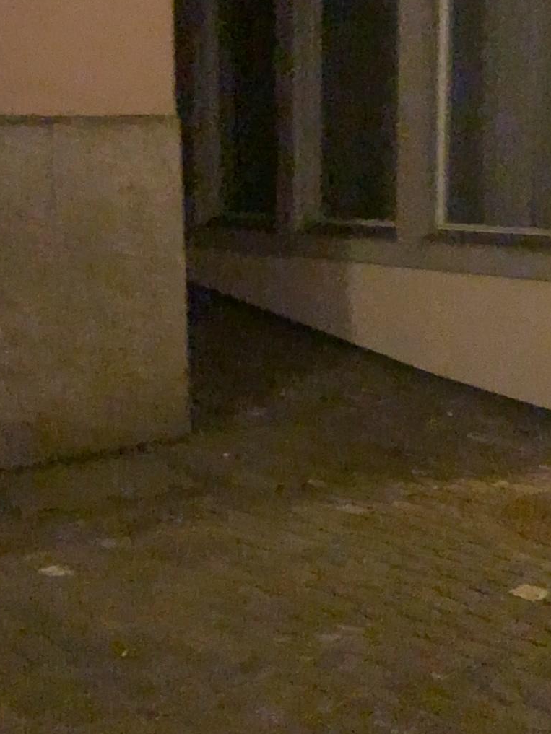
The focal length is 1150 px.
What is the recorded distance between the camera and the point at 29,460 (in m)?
4.65

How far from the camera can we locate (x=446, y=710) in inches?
112

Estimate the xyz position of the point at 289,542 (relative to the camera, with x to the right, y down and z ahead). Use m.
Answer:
(0.04, 0.58, 3.85)

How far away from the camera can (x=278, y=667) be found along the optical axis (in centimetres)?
300

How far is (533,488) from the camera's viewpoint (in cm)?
452

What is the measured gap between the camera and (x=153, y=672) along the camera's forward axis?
292 centimetres

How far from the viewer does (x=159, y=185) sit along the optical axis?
4.90 m

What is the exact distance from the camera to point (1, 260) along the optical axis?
453 cm

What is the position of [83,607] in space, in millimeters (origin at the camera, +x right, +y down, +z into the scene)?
(-544, 678, 3277)

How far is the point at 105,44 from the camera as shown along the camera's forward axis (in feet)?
15.3

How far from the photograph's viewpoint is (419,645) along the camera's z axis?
3.16 meters

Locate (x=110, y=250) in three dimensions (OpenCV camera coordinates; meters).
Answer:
(-0.70, -0.49, 4.80)
